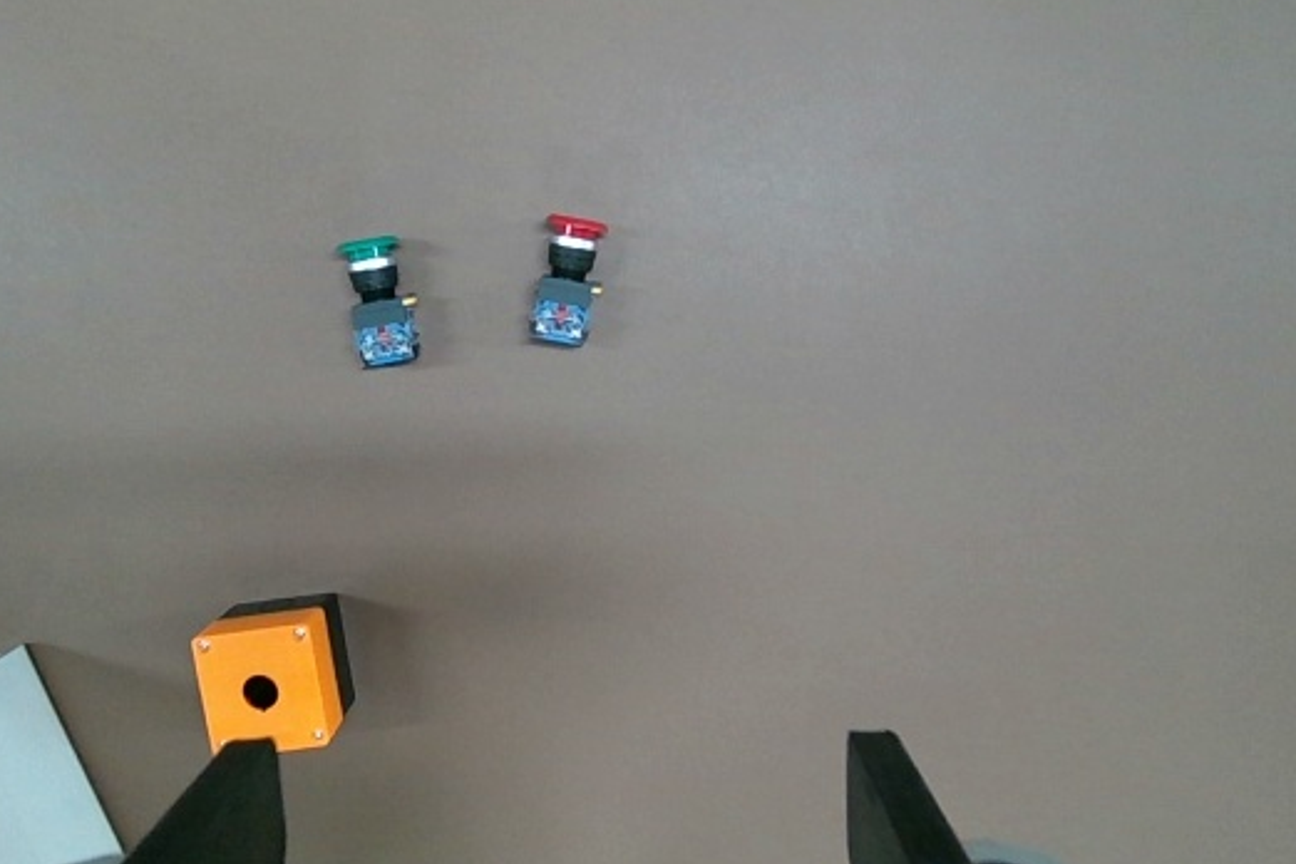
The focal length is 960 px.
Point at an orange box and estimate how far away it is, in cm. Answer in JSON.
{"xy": [271, 669], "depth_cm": 58.0}
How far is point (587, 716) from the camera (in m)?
0.652
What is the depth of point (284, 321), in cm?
61.7
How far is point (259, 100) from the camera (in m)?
0.600
